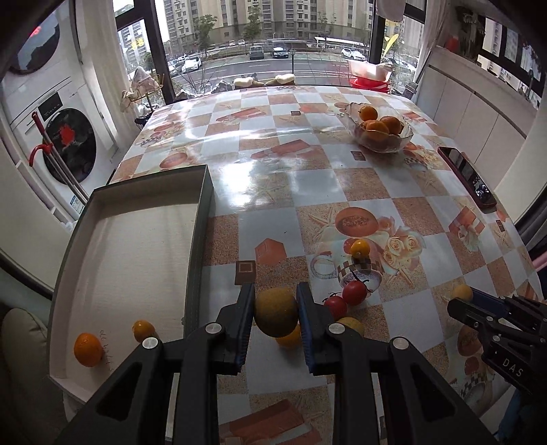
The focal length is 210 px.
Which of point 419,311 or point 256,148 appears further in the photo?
point 256,148

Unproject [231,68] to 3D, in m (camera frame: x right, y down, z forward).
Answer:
(-0.775, -2.946, 2.843)

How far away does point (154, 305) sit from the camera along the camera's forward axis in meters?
0.179

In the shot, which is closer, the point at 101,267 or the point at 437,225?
the point at 101,267

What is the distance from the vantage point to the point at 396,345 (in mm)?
61

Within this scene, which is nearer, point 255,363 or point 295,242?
point 255,363

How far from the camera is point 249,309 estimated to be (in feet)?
0.324

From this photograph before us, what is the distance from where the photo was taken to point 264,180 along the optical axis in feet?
0.888

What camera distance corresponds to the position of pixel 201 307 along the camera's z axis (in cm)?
18.2

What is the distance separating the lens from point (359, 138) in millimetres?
298

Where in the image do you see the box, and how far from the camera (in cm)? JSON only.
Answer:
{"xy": [113, 260], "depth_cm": 20.7}

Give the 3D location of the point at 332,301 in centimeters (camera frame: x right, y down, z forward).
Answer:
(4.8, 5.6, 16.8)

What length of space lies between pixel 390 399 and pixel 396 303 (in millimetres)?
153

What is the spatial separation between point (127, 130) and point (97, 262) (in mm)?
1614

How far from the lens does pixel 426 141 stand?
340mm

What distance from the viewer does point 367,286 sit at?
0.188 metres

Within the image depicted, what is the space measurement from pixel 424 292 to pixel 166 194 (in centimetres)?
34.2

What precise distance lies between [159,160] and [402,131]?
0.442 metres
